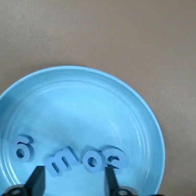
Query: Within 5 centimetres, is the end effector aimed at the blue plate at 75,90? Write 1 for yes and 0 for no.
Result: 0
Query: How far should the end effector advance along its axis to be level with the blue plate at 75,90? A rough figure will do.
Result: Roughly 4 centimetres.
